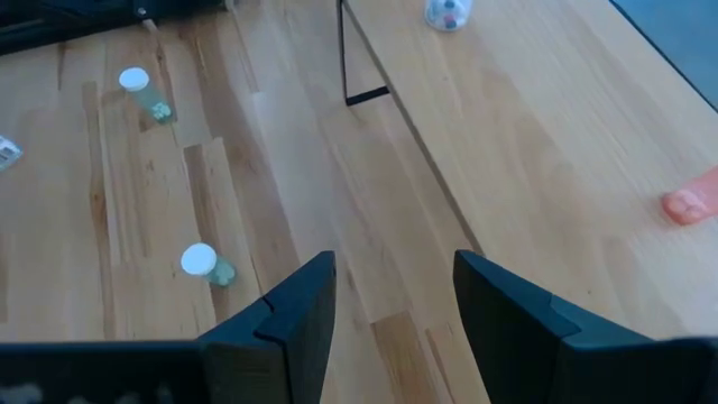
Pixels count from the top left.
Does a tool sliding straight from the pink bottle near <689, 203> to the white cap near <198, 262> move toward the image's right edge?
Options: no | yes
no
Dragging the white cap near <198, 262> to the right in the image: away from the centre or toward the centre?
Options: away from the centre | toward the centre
toward the centre
